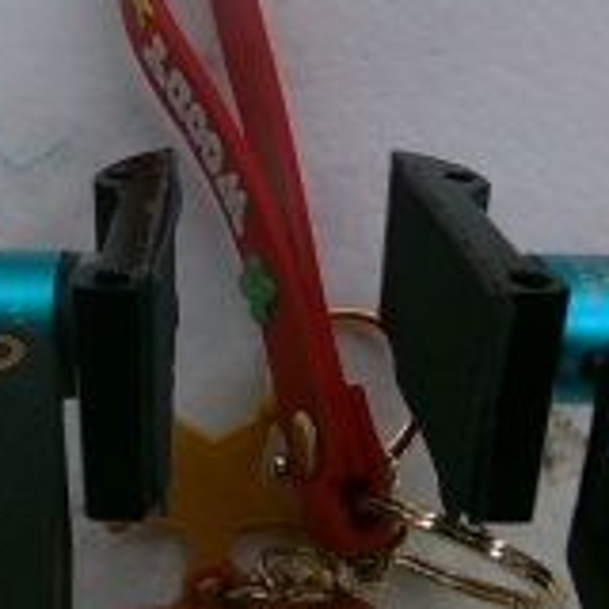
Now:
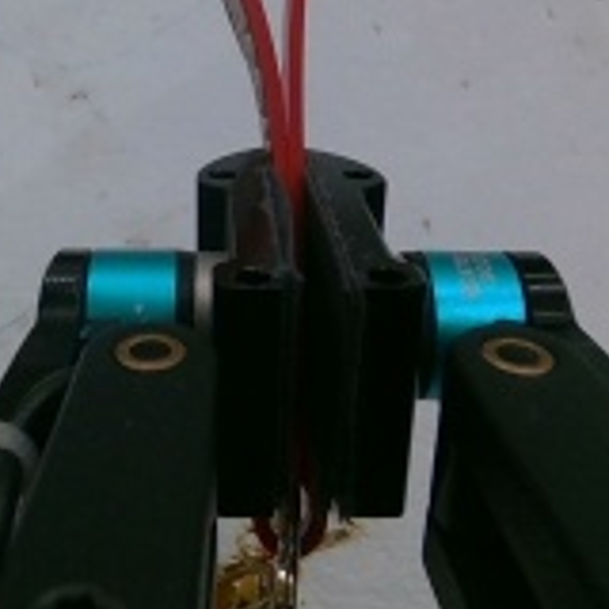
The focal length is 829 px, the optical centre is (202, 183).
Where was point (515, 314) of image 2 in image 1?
on the gripper
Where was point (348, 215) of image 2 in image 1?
on the gripper
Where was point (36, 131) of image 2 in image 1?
out of view
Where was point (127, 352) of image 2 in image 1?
on the gripper
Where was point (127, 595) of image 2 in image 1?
on the gripper
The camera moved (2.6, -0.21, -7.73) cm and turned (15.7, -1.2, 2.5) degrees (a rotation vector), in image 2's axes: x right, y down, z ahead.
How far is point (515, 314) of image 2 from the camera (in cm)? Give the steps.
Same point in image 1: it moves with the camera, so can't triangulate
Depth ≈ 8.2 cm
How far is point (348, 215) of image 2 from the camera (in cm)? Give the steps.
Same point in image 1: it moves with the camera, so can't triangulate
Depth ≈ 9.7 cm
